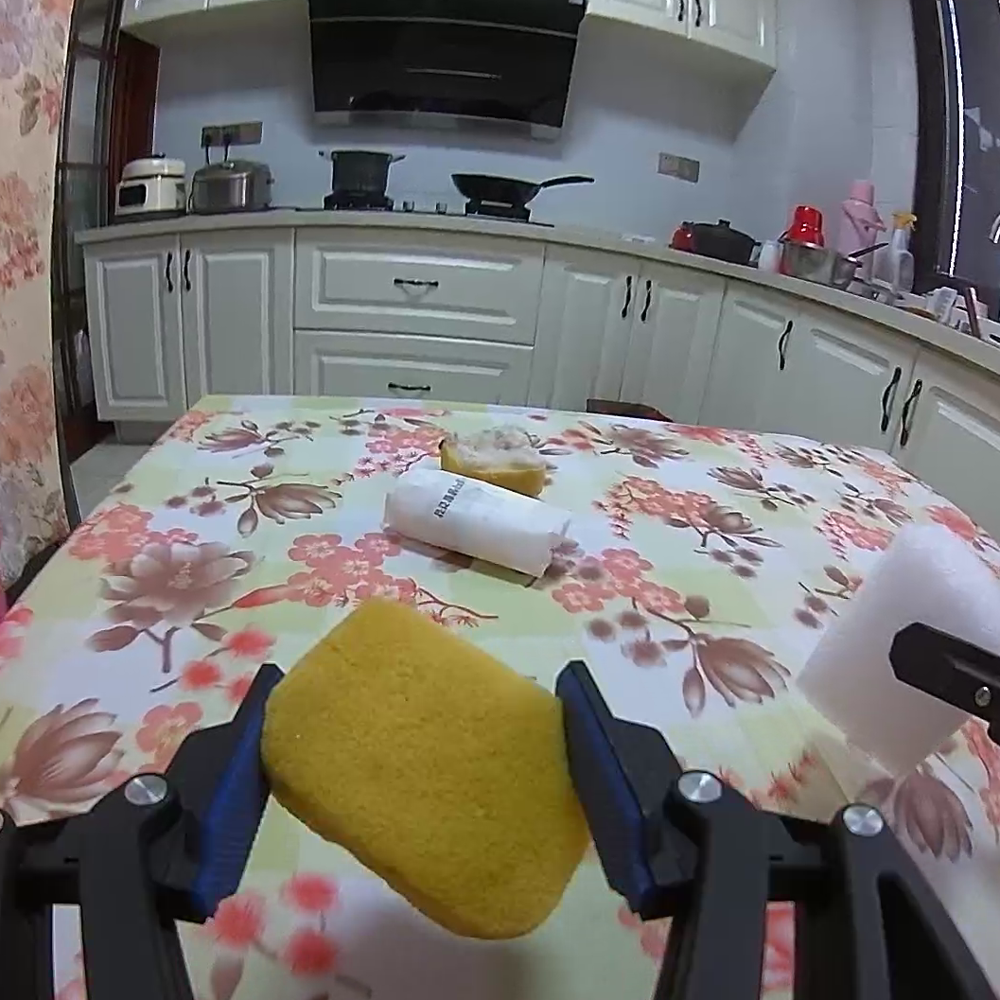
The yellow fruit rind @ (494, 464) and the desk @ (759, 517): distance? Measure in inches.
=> I'd say 8.0 inches.
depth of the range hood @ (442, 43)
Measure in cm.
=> About 143.7 centimetres from the camera.
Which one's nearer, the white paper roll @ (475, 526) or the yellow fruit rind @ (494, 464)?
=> It looks like the white paper roll is nearer.
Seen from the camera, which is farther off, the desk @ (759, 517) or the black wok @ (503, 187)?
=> The black wok.
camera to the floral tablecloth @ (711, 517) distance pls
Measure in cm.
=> The camera is 36.7 centimetres from the floral tablecloth @ (711, 517).
